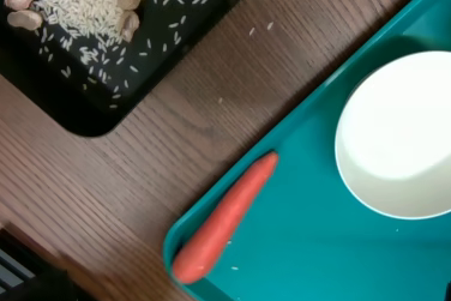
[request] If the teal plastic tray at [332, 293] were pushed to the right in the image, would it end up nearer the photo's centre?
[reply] No
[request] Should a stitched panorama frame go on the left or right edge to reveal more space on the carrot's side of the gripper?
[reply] Left
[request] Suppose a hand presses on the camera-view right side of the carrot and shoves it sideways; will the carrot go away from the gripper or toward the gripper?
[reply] Away from the gripper
